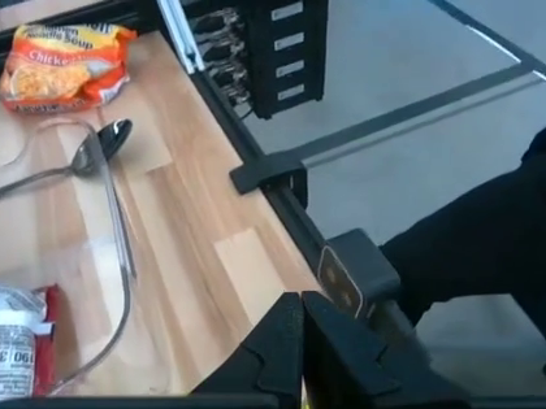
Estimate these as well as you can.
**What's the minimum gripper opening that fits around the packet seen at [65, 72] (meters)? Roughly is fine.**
0.12 m

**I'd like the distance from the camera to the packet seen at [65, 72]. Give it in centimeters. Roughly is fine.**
That's 42 cm.

